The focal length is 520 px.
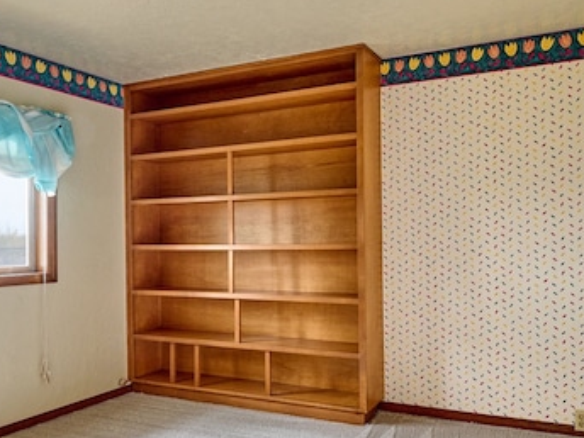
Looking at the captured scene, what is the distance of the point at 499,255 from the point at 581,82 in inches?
43.7

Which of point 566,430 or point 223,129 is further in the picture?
point 223,129

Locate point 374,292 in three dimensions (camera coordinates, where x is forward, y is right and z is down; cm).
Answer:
(345, 55, 49)

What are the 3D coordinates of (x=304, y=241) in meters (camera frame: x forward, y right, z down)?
(3.78, 0.09, 0.17)

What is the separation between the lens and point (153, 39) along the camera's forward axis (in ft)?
10.6

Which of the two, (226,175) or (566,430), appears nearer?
(566,430)

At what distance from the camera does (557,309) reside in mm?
3076

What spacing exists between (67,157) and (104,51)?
73 centimetres

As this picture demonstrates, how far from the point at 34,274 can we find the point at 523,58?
133 inches

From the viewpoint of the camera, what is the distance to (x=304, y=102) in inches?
148

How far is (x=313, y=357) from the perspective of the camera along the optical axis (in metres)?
3.75

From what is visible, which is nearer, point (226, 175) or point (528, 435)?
point (528, 435)

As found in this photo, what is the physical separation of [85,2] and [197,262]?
2117mm

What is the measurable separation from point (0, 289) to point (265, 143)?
191 cm

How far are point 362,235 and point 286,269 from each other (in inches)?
30.5

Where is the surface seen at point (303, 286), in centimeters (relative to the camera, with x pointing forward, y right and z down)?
(379, 8, 49)

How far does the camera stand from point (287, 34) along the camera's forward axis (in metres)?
3.18

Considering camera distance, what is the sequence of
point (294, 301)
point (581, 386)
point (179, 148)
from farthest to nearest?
point (179, 148) → point (294, 301) → point (581, 386)

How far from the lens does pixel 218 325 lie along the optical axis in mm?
4144

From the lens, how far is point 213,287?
4141mm

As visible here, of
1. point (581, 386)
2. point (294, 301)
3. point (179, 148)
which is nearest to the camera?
point (581, 386)

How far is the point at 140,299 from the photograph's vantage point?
4.23 metres

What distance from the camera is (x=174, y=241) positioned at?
4.35 m
